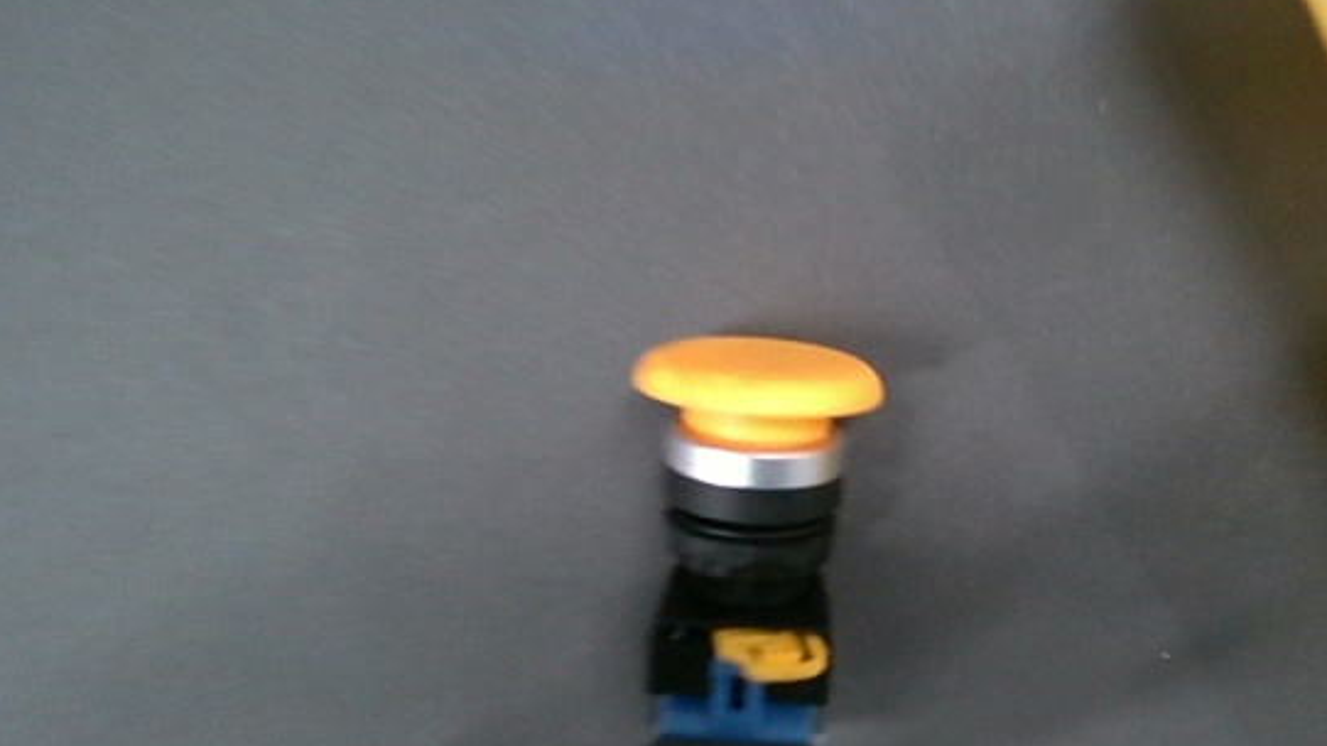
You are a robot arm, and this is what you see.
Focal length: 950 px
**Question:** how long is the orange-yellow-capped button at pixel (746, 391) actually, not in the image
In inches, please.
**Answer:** 1.5

